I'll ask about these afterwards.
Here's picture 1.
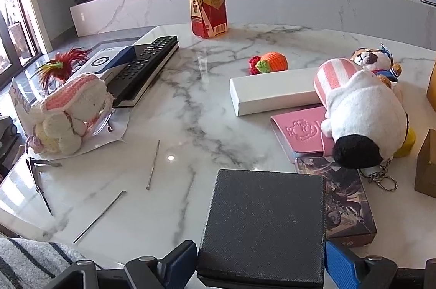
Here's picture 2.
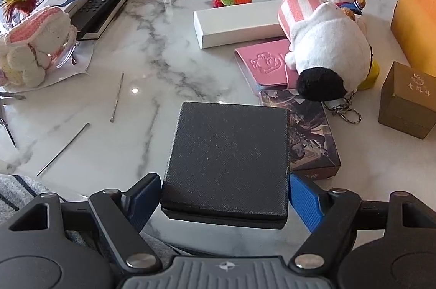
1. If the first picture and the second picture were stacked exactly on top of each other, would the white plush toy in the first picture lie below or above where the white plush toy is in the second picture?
Below
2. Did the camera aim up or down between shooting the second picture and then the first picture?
Up
